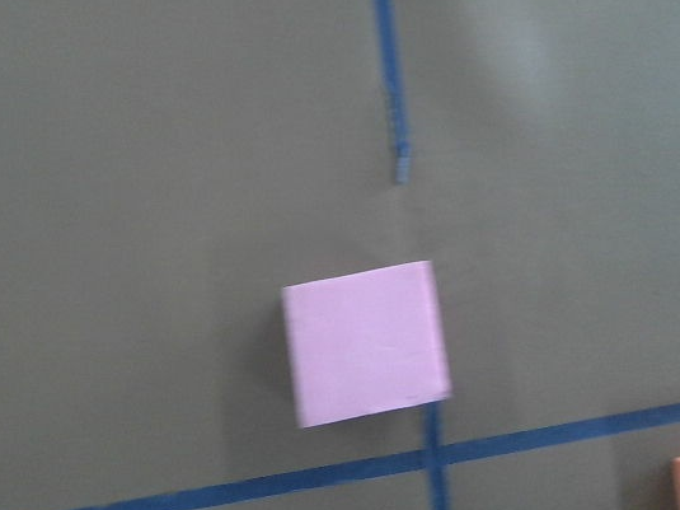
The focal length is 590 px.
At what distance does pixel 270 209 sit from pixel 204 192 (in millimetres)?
37

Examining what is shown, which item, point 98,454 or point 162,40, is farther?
point 162,40

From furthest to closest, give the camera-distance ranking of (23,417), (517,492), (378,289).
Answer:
1. (517,492)
2. (23,417)
3. (378,289)

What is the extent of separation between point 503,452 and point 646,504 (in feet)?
0.265

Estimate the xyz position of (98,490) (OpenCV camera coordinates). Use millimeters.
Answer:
(-120, 117, 290)

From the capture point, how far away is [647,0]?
0.361 metres

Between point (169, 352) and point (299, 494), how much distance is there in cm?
9.7

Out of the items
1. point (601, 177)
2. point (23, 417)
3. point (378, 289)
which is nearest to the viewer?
point (378, 289)

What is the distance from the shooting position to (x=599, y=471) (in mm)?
319

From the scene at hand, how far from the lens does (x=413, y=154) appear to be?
33.2 cm

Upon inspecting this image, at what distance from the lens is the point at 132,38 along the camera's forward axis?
32.4 cm

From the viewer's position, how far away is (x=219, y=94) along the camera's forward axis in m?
0.325

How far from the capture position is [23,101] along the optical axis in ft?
1.026

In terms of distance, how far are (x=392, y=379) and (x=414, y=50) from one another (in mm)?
193

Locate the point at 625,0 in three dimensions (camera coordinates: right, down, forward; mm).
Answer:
(172, -154, 360)

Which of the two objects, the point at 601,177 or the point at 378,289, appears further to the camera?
the point at 601,177

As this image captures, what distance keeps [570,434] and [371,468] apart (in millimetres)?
107

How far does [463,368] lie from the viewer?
0.319 metres

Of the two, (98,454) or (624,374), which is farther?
(624,374)

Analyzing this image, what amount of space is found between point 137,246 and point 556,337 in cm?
23.0

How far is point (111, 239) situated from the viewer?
0.308m

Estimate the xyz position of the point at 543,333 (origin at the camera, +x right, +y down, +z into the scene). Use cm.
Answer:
(11.0, 4.3, 32.6)

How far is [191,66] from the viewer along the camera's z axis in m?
0.325
